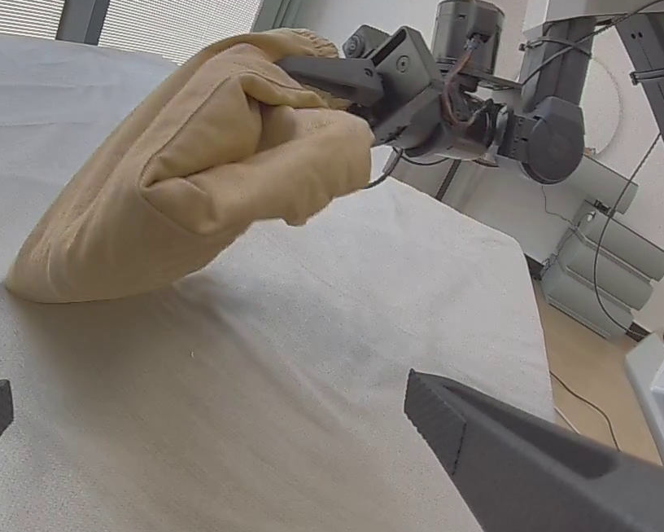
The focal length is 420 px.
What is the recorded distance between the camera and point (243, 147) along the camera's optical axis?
0.182m

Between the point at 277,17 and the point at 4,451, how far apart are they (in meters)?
2.085

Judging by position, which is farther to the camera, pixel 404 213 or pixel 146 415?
pixel 404 213

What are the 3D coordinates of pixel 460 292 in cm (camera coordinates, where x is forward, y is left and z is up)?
(68.1, -20.0, -4.3)

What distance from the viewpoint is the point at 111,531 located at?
18.4 cm

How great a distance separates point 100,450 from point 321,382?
0.190m

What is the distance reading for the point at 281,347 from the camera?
37.4 centimetres

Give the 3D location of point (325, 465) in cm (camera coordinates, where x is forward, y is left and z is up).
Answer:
(29.6, -0.1, -14.0)

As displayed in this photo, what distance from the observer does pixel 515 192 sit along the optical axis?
2565mm

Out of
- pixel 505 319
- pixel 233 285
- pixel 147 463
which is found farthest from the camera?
pixel 505 319

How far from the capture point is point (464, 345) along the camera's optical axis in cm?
54.4

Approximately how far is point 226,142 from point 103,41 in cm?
146.9

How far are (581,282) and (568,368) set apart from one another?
610 mm

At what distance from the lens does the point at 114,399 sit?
24.5 cm

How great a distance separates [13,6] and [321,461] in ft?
4.760

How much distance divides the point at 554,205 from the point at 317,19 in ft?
5.766

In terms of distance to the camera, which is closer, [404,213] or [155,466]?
[155,466]

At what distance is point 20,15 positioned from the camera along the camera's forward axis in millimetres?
923

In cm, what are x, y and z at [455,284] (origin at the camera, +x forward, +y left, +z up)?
(69.6, -19.6, -3.2)

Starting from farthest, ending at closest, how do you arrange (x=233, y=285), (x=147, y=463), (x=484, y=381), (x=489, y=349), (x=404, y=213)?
(x=404, y=213) > (x=489, y=349) > (x=484, y=381) > (x=233, y=285) > (x=147, y=463)

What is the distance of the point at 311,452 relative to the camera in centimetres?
29.9

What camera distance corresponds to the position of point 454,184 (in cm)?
255.1

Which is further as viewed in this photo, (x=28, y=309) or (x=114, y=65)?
(x=114, y=65)
